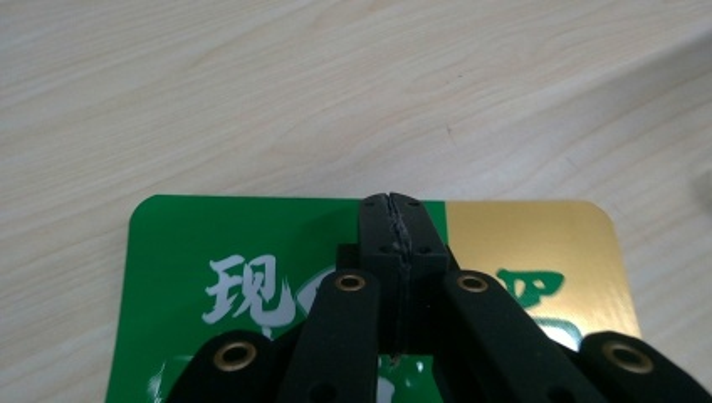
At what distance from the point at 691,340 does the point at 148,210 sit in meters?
0.18

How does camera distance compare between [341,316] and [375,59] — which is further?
[375,59]

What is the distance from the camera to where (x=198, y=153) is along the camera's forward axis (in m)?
0.15

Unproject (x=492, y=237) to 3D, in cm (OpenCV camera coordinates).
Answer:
(5.1, 1.3, 13.5)

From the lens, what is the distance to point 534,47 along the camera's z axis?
18.2cm

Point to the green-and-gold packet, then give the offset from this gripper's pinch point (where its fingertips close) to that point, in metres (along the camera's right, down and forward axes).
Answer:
(252, 244), offset (-0.044, 0.007, 0.007)

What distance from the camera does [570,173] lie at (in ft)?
0.49

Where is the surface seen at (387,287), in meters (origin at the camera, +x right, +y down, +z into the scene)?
(0.007, 0.018, 0.077)

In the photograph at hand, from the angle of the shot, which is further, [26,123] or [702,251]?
[26,123]

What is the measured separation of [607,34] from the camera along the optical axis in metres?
0.19

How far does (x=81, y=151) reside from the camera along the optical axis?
0.15 metres

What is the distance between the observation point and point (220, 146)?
0.16 metres

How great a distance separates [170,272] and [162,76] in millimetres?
107

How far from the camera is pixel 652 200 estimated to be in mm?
143

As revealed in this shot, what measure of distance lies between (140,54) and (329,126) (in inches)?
4.24

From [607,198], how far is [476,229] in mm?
56

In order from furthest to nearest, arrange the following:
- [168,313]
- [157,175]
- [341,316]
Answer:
[157,175], [168,313], [341,316]

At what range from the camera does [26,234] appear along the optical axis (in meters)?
0.14
